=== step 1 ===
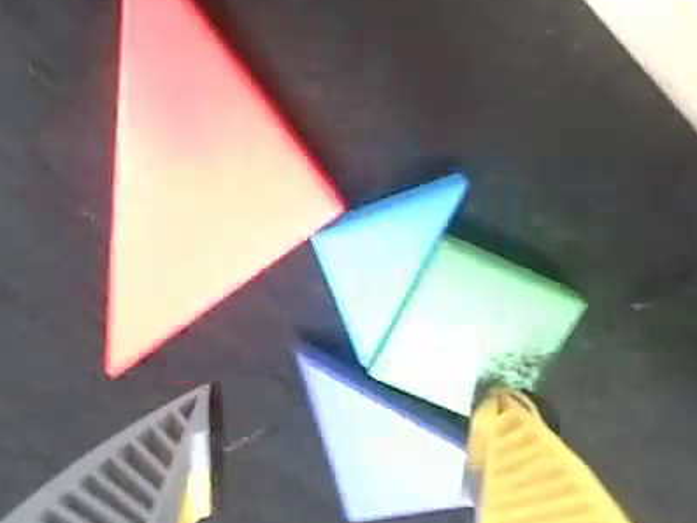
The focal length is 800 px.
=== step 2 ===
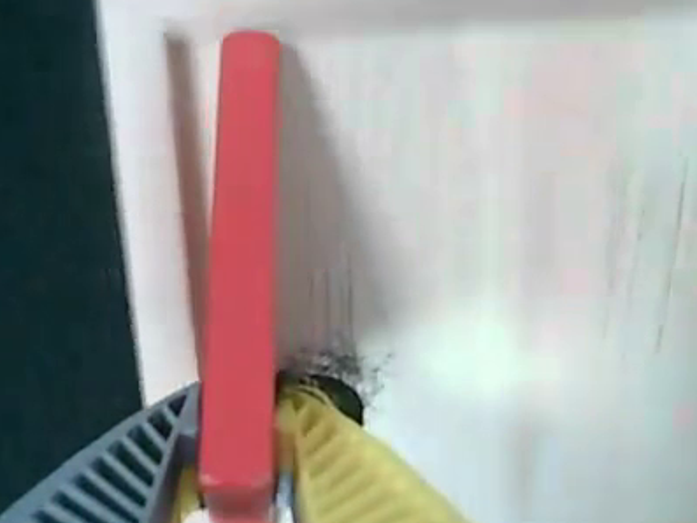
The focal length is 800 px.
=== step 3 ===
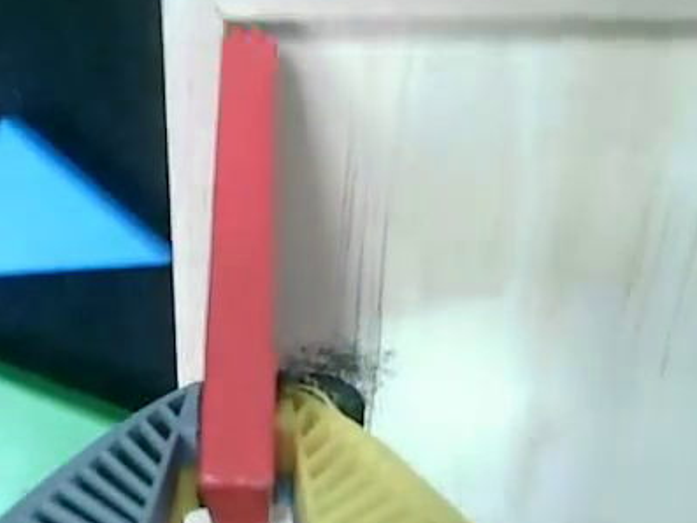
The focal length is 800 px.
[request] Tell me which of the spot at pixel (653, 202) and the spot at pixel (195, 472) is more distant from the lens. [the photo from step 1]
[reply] The spot at pixel (653, 202)
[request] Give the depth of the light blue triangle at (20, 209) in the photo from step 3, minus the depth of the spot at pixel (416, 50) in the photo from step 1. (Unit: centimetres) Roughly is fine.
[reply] -5cm
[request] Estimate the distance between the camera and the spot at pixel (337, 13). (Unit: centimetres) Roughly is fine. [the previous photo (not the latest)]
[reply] Roughly 11cm
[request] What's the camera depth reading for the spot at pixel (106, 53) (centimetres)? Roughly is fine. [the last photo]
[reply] Roughly 12cm
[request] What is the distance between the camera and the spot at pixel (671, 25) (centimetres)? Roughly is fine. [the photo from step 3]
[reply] Roughly 12cm
